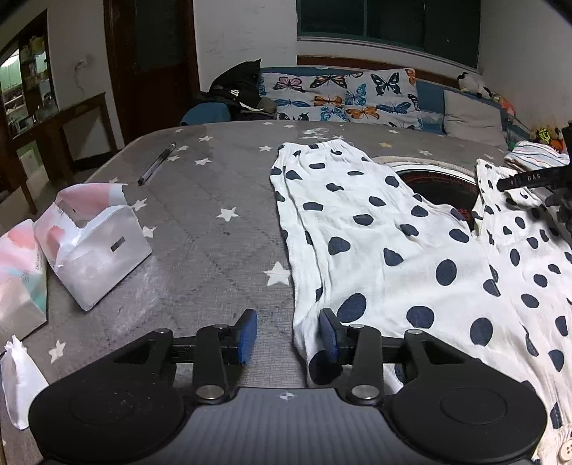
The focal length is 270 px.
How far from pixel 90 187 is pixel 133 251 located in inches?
2.98

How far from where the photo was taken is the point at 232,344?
0.09m

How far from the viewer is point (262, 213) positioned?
0.853 ft

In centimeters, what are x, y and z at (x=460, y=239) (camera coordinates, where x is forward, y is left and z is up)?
(21.0, -15.9, 1.1)

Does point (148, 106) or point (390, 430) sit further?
point (148, 106)

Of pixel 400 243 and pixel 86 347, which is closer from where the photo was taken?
pixel 86 347

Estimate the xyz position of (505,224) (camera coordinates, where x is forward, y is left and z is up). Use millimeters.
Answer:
(243, -263, 33)

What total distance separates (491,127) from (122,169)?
2338 mm

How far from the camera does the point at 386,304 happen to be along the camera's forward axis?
0.16 metres

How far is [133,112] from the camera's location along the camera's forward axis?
1.89 m

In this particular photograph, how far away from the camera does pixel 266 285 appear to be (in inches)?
7.62

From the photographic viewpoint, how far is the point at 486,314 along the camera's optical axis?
0.496 ft

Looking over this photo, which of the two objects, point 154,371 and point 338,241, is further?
point 338,241

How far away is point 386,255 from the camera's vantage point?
200 millimetres

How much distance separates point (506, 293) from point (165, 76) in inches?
97.65

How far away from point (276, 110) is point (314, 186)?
139.7 cm

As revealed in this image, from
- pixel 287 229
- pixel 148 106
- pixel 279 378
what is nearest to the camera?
pixel 279 378

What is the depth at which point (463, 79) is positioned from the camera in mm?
1520

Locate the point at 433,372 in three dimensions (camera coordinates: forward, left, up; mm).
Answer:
(63, -42, -35)

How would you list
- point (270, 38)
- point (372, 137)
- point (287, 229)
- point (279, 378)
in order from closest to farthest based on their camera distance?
point (279, 378), point (287, 229), point (372, 137), point (270, 38)

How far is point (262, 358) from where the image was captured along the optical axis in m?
0.15

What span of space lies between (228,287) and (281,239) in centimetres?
6.5

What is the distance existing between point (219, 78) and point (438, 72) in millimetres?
2033
